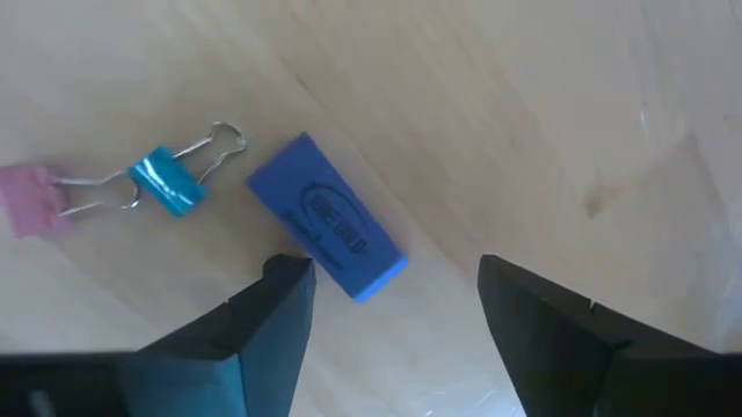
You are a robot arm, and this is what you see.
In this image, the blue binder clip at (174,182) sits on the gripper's left.
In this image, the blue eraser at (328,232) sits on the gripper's left.
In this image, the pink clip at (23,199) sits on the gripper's left.
